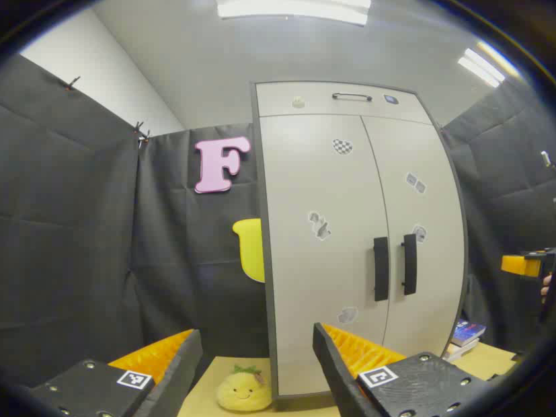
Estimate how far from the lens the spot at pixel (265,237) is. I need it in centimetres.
43.9
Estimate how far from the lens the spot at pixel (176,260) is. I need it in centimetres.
86.8
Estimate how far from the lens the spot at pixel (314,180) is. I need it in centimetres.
46.2
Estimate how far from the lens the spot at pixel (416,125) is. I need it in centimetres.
52.2
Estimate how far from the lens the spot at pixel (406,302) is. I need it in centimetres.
42.1
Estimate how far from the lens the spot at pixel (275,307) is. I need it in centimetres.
41.1
